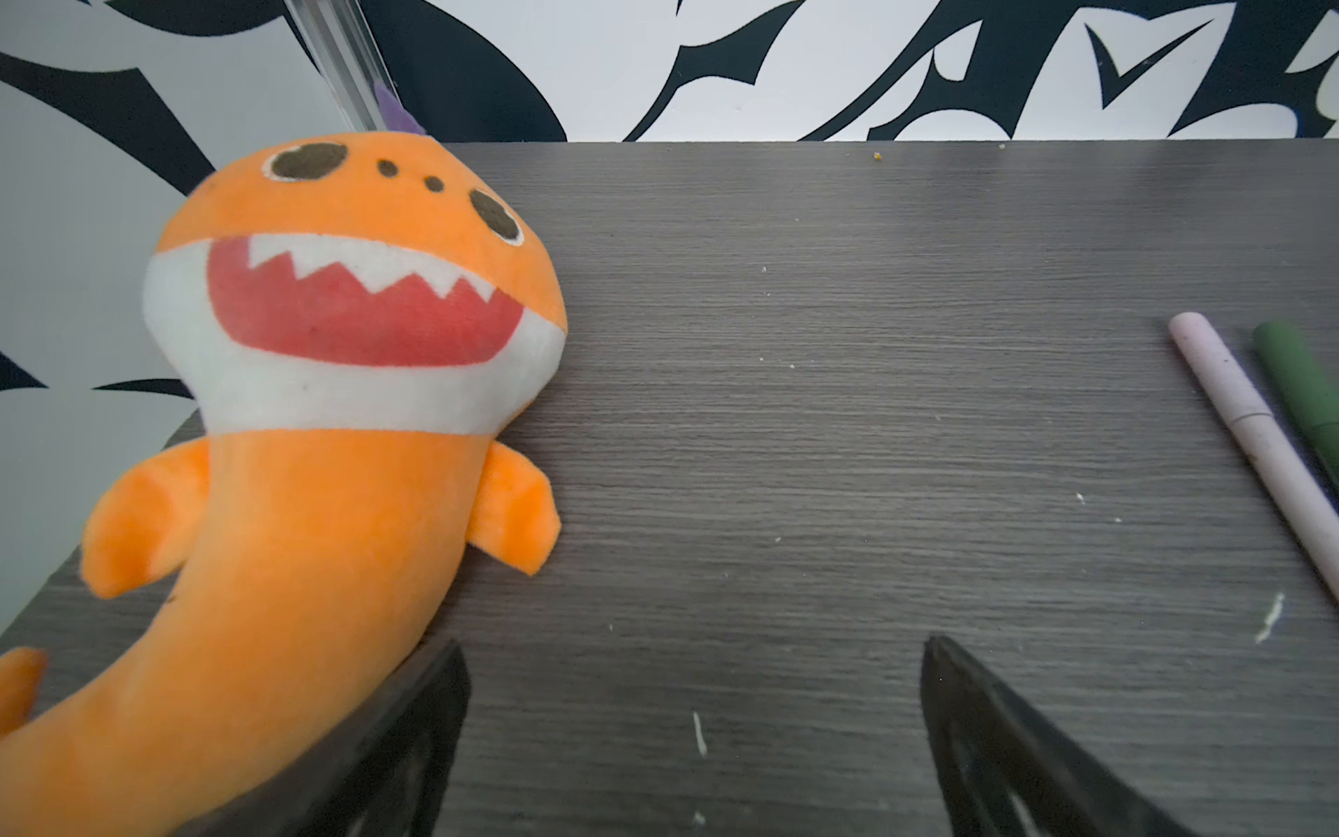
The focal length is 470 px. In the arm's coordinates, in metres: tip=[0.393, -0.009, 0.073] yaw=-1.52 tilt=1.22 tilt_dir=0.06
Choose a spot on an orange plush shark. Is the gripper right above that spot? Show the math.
Orange plush shark: at (326, 434)
Going straight down, the gripper lands at: (689, 734)
Offset right in the image ≈ -0.099 m
Offset up in the image ≈ 0.057 m
Image right, in the arm's axes = (cos(yaw), sin(yaw)) = (cos(-1.52), sin(-1.52)) = (0.051, -0.999)
Image up, in the arm's axes = (-sin(yaw), cos(yaw)) = (0.999, 0.051)
Move = offset right * image right + offset up * image up = -0.099 * (0.051, -0.999) + 0.057 * (0.999, 0.051) = (0.052, 0.102) m
Target = tip + move = (0.393, -0.009) + (0.052, 0.102) = (0.445, 0.093) m
Length of the move = sqrt(0.052^2 + 0.102^2) = 0.114 m
Lined up (within 0.02 m)? 0.114 >= 0.02, so no
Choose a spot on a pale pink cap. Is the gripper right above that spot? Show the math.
Pale pink cap: at (1218, 370)
Going straight down, the gripper lands at: (689, 734)
Offset right in the image ≈ 0.230 m
Offset up in the image ≈ 0.116 m
Image right, in the arm's axes = (cos(yaw), sin(yaw)) = (cos(-1.52), sin(-1.52)) = (0.051, -0.999)
Image up, in the arm's axes = (-sin(yaw), cos(yaw)) = (0.999, 0.051)
Move = offset right * image right + offset up * image up = 0.230 * (0.051, -0.999) + 0.116 * (0.999, 0.051) = (0.128, -0.224) m
Target = tip + move = (0.393, -0.009) + (0.128, -0.224) = (0.521, -0.233) m
Length of the move = sqrt(0.128^2 + (-0.224)^2) = 0.258 m
Lined up (within 0.02 m)? 0.258 >= 0.02, so no
